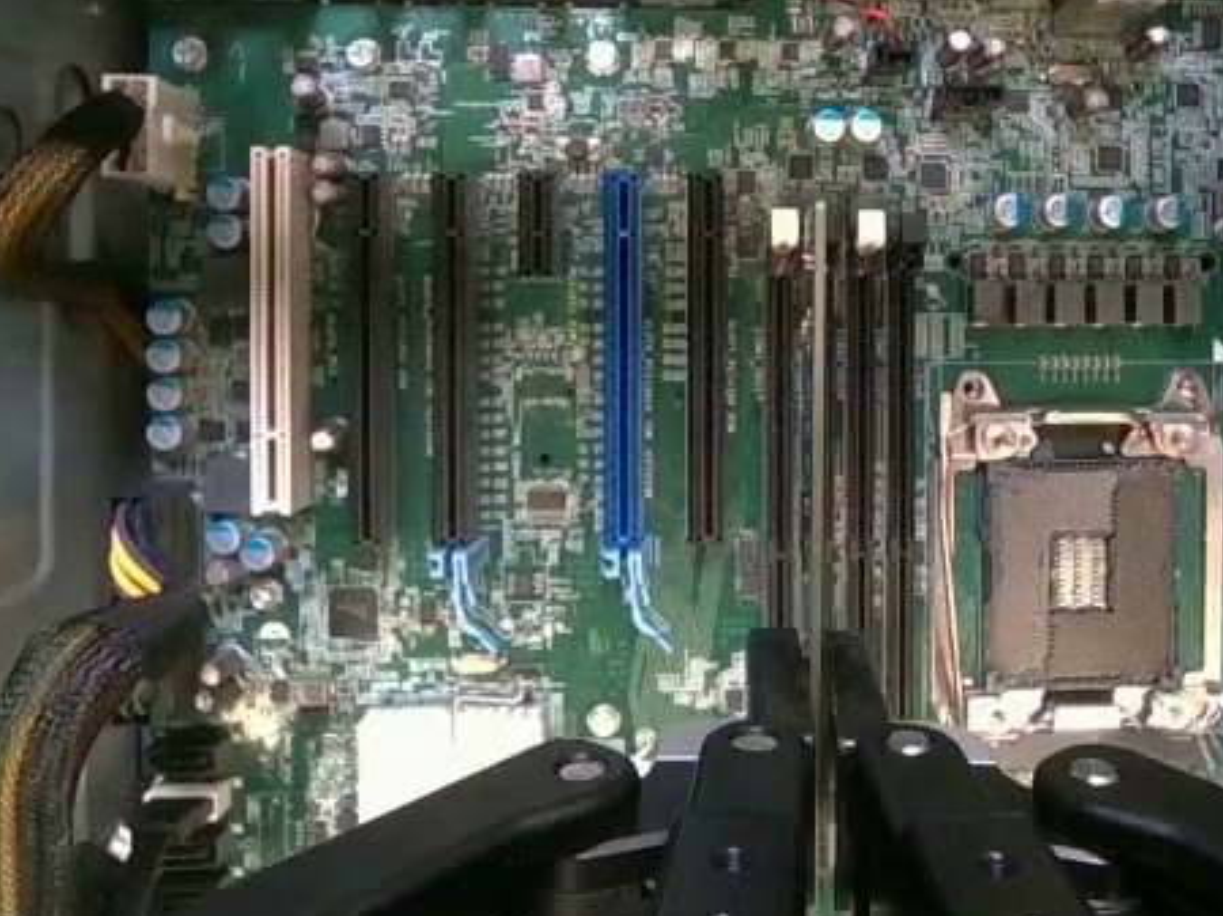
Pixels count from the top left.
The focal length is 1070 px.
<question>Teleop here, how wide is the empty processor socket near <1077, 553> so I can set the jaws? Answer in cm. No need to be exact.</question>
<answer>5 centimetres</answer>
